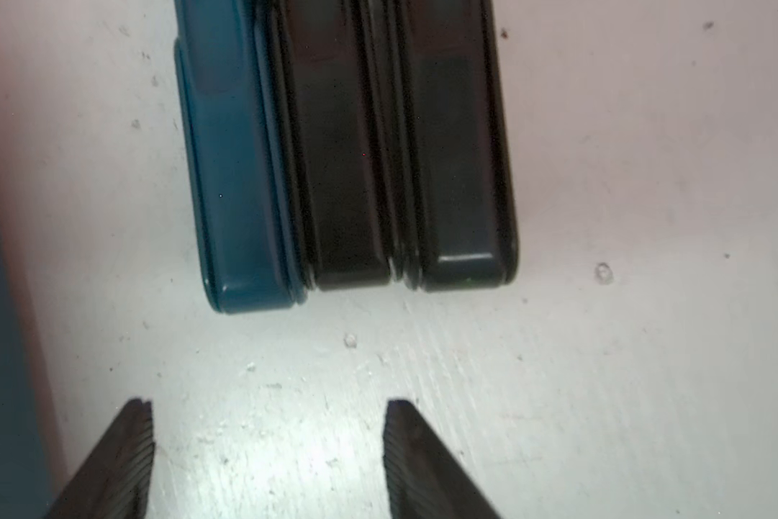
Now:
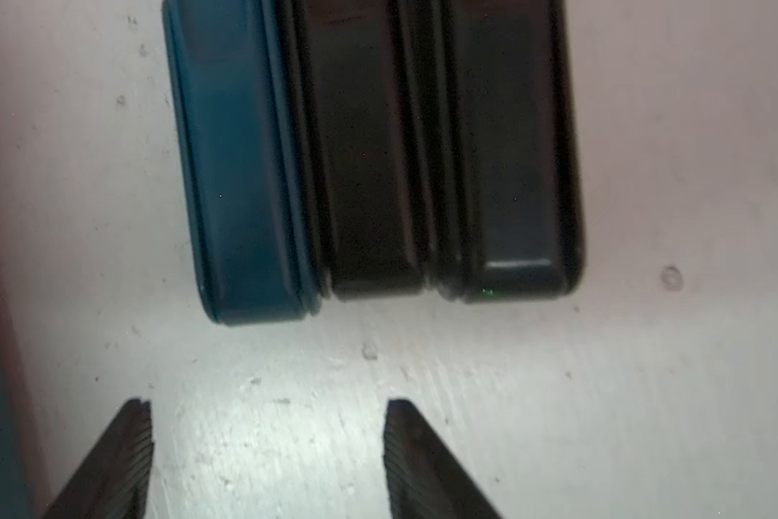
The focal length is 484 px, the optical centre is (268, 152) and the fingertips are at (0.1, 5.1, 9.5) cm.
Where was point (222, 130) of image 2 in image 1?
[223, 149]
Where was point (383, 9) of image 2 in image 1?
[353, 49]
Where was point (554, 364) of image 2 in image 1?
[507, 349]
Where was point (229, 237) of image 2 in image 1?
[228, 240]
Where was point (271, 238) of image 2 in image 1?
[264, 239]
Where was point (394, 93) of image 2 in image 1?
[363, 117]
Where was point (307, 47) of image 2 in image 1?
[292, 80]
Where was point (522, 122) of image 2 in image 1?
[465, 141]
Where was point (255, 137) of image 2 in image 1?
[250, 154]
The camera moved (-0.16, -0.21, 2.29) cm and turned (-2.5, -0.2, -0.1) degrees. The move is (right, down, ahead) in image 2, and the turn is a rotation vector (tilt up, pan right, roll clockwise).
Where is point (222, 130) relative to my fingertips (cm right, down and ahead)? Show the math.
Same point in image 1: (223, 149)
Lens distortion: small
Without the rotation = (223, 149) rotated by (2.5, 0.2, 0.1) degrees = (225, 128)
Parallax in x = 225 − 222 = 3 px, too small to triangulate
Estimated depth ≈ 10.7 cm
Right of the camera = (x − centre x) × depth ÷ focal length = (222 − 268) × 10.7 ÷ 484 = -1.0 cm
Down from the camera = (y − centre y) × depth ÷ focal length = (130 − 152) × 10.7 ÷ 484 = -0.5 cm
Offset = (right, down, depth) − fingertips = (-1.0, -0.5, 10.7) − (0.1, 5.1, 9.5) = (-1.1, -5.6, 1.2) cm
Would the fingertips close on that exact spot? no
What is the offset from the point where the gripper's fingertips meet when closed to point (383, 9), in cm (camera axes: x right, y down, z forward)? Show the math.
Same point in image 1: (353, 49)
Lens distortion: small
Without the rotation = (353, 49) rotated by (2.5, 0.2, 0.1) degrees = (356, 27)
Parallax in x = 356 − 383 = -27 px
Pixels from centre = 356 − 268 = 88 px
Depth = (focal length × move right − pixels from centre × move ahead) ÷ parallax = (484 × (-0.16) − 88 × 2.29) ÷ (-27) = (-77.44 − 201.52) ÷ (-27) = -278.96 ÷ (-27) = 10.3 cm
Right of the camera ≈ 2.4 cm
Down from the camera ≈ -2.8 cm
Offset = (right, down, depth) − fingertips = (2.4, -2.8, 10.3) − (0.1, 5.1, 9.5) = (2.3, -7.9, 0.8) cm
Would the fingertips close on that exact spot? no
